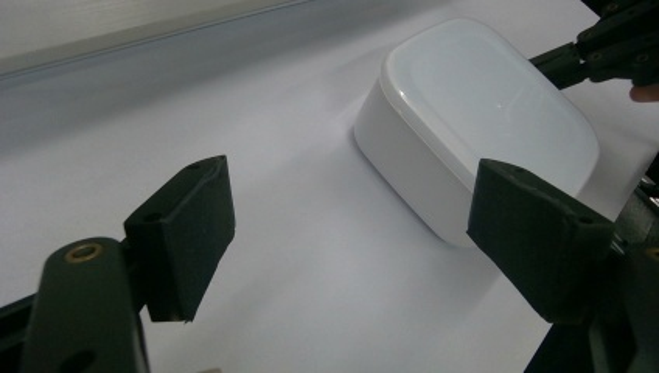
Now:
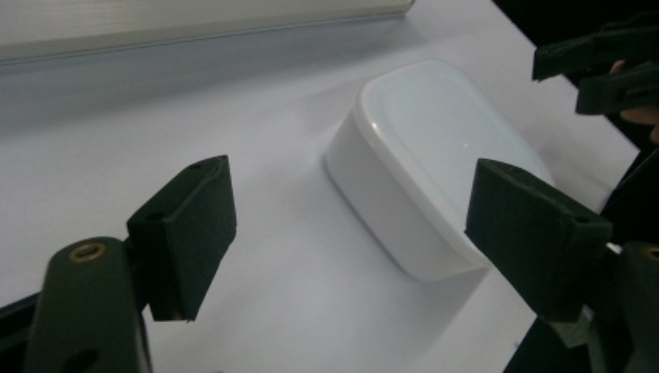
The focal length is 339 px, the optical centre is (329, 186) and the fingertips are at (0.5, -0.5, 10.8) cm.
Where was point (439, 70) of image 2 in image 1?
[467, 29]
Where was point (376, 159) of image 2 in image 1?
[406, 128]
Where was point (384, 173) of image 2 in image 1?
[415, 141]
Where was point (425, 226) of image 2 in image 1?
[460, 192]
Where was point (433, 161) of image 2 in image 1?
[465, 125]
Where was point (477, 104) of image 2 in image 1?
[511, 62]
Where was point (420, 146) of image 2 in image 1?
[451, 111]
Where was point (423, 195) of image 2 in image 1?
[457, 160]
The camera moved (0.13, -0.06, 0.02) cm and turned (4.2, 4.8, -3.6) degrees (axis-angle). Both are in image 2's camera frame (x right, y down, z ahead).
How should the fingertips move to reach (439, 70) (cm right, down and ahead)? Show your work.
Same point in image 1: (467, 29)
Lens distortion: small
Without the rotation = (467, 29) rotated by (-4.2, -4.8, 3.6) degrees = (440, 70)
Shift in x = 440 − 439 = 1 px, too small to triangulate
Depth ≈ 22.4 cm
Right of the camera = (x − centre x) × depth ÷ focal length = (439 − 329) × 22.4 ÷ 339 = 7.3 cm
Down from the camera = (y − centre y) × depth ÷ focal length = (70 − 186) × 22.4 ÷ 339 = -7.7 cm
From the fingertips = (right, down, depth) − fingertips = (7.3, -7.7, 22.4) − (0.5, -0.5, 10.8) = (6.8, -7.2, 11.6) cm
Would closing now pinch that exact spot? no
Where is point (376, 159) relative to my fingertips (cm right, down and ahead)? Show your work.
Same point in image 1: (406, 128)
Lens distortion: small
Without the rotation = (406, 128) rotated by (-4.2, -4.8, 3.6) degrees = (379, 158)
Shift in x = 379 − 376 = 3 px, too small to triangulate
Depth ≈ 18.0 cm
Right of the camera = (x − centre x) × depth ÷ focal length = (376 − 329) × 18.0 ÷ 339 = 2.5 cm
Down from the camera = (y − centre y) × depth ÷ focal length = (159 − 186) × 18.0 ÷ 339 = -1.4 cm
From the fingertips = (right, down, depth) − fingertips = (2.5, -1.4, 18.0) − (0.5, -0.5, 10.8) = (2.0, -0.9, 7.2) cm
Would closing now pinch that exact spot? no
